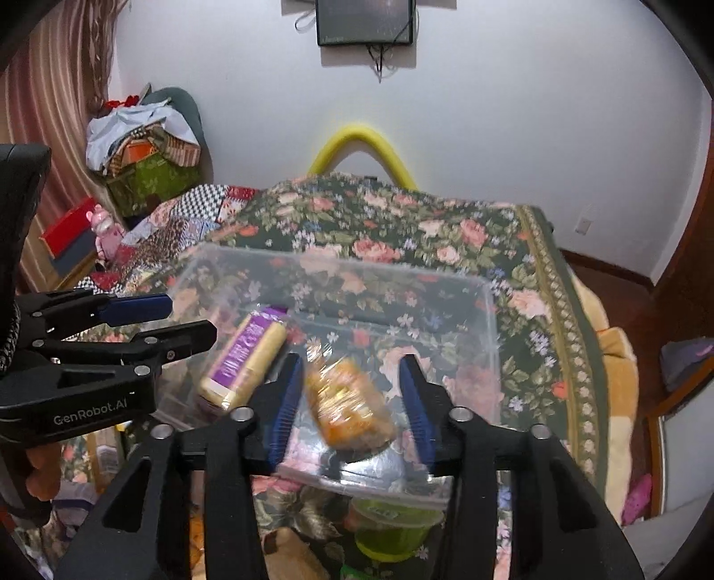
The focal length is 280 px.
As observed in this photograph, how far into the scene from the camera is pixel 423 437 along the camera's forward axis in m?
0.07

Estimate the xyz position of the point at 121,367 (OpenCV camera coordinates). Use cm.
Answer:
(-8.6, 2.7, 7.6)

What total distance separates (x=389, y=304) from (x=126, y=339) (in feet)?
1.04

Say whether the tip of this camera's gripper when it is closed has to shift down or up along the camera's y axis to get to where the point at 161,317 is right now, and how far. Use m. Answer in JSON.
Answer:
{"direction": "up", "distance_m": 0.021}

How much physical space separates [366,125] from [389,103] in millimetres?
157

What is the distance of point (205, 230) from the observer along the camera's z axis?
0.77 m

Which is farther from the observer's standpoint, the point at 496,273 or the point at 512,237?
the point at 512,237

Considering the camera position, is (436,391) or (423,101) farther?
(423,101)

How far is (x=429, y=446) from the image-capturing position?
6.7cm

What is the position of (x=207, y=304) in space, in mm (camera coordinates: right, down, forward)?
(-137, 8, 242)

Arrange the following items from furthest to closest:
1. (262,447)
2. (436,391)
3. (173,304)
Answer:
(173,304) → (436,391) → (262,447)

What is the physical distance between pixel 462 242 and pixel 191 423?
41.0 cm

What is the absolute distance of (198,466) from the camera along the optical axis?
0.198 feet

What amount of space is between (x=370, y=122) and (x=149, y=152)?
112.8cm

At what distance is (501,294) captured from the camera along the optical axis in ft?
0.97

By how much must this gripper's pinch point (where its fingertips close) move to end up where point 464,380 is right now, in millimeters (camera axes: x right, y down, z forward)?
(88, 29, 64)

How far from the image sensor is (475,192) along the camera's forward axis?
118.9cm

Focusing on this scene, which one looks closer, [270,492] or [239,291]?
[270,492]

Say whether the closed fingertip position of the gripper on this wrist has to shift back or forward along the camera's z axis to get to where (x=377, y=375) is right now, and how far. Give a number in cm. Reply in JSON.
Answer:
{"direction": "forward", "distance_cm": 9.5}

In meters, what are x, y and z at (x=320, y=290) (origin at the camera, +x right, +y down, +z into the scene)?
(-0.025, -0.005, 0.243)

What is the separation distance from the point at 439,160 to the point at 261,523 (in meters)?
1.36

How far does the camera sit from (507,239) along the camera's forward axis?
37.5cm

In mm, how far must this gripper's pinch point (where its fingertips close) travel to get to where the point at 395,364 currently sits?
112

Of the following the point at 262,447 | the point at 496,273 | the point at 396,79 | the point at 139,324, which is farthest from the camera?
the point at 396,79

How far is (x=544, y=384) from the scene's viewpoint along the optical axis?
7.77 inches

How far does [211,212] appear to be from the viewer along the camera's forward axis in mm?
775

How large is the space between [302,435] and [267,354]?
72 mm
